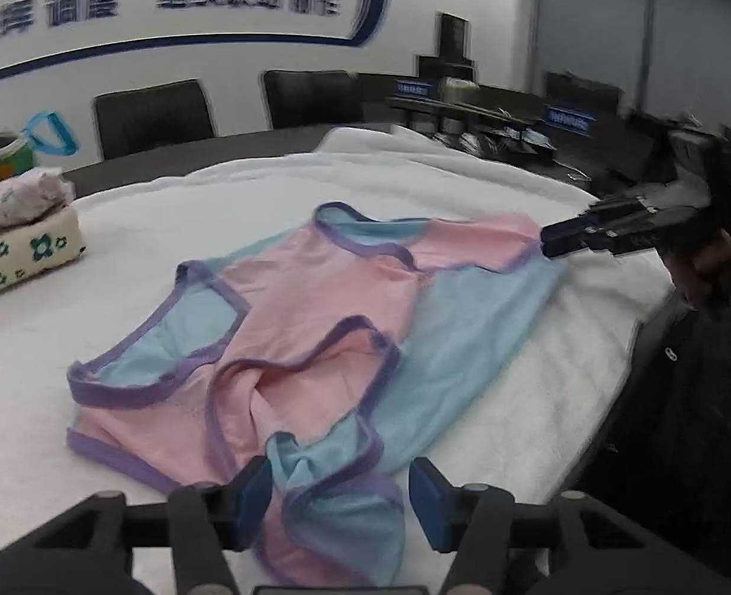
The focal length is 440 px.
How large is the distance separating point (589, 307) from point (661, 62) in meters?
4.308

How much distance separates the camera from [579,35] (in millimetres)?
3429

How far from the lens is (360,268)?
0.367 metres

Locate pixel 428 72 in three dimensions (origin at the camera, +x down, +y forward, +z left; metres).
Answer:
(-1.730, 3.057, -0.494)

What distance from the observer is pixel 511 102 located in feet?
7.511

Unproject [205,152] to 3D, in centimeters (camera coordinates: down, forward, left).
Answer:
(-33.7, 92.0, 35.3)

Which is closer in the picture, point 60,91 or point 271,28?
point 60,91

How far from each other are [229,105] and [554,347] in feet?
9.590

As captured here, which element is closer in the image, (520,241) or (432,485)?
(432,485)

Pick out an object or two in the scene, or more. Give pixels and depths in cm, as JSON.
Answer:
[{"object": "pink-and-blue vest", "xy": [317, 312], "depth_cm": 30.2}]

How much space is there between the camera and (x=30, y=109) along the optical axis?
1.770 m

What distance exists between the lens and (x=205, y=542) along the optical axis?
0.222ft

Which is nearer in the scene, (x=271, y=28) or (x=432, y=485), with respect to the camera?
(x=432, y=485)

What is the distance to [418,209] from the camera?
559 mm

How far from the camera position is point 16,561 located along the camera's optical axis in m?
0.047

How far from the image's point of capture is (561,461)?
210 mm

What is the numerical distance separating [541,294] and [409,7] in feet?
12.987

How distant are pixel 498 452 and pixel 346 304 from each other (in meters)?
0.149
